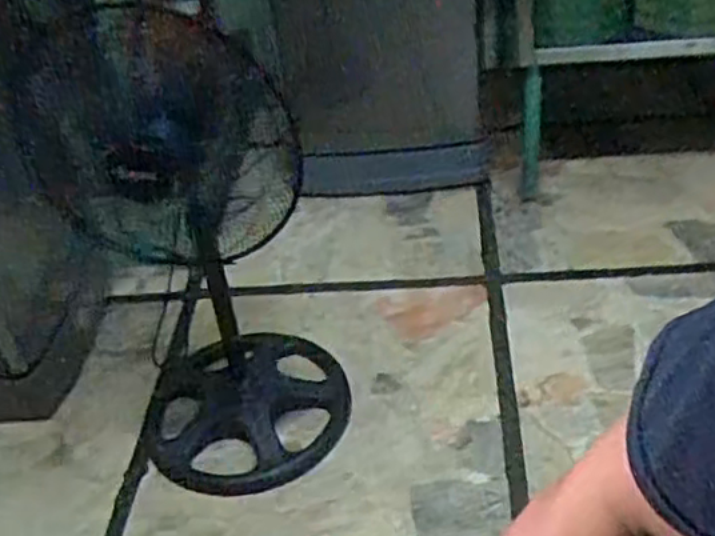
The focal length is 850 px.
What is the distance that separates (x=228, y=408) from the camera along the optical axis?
1.69 metres

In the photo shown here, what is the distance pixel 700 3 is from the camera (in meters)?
1.84

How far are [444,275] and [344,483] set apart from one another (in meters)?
0.62

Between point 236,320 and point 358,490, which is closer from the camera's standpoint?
point 358,490

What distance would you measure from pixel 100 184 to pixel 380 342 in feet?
2.46

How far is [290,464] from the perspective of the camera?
1618mm

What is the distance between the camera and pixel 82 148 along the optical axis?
1.23 meters

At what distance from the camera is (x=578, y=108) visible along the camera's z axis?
6.974 ft

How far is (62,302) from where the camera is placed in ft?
6.32

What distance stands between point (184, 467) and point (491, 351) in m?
0.65

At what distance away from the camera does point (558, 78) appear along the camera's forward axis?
6.777ft

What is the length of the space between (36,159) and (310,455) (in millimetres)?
742

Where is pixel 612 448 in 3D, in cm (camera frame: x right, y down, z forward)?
(11.7, 8.3, 38.8)

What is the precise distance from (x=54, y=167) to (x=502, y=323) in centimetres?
97.8

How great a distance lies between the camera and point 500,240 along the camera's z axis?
6.774 ft

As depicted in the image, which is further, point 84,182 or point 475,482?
point 475,482

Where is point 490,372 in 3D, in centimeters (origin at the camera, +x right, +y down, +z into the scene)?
(26.9, 21.2, 171.2)

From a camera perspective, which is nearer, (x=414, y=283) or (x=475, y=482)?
(x=475, y=482)

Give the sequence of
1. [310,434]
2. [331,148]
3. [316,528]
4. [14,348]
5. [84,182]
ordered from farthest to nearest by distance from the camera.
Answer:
[331,148] → [14,348] → [310,434] → [316,528] → [84,182]

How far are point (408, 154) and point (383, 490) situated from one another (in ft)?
3.01

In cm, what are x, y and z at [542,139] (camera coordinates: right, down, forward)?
(47.8, -33.3, 216.4)

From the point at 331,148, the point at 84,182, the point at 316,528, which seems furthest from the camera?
the point at 331,148

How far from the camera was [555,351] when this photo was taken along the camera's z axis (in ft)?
5.69
